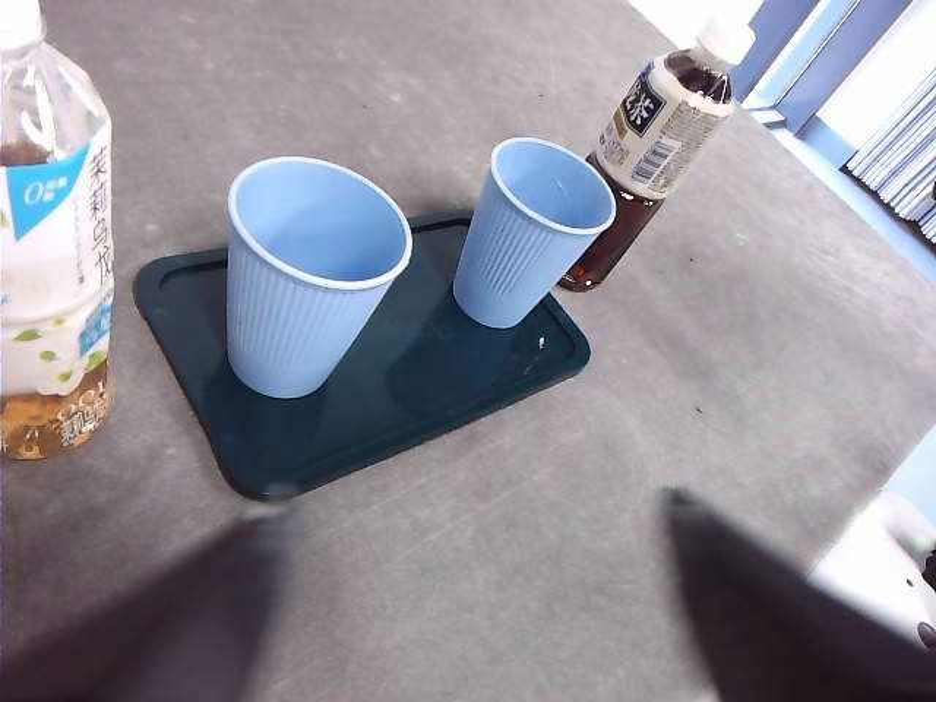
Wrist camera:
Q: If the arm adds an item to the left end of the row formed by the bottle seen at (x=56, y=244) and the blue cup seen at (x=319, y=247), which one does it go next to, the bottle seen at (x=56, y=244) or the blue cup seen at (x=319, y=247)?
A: the bottle
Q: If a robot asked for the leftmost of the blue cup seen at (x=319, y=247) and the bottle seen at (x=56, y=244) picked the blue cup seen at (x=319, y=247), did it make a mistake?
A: yes
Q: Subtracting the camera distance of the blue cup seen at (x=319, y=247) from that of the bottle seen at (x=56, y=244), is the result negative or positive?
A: negative
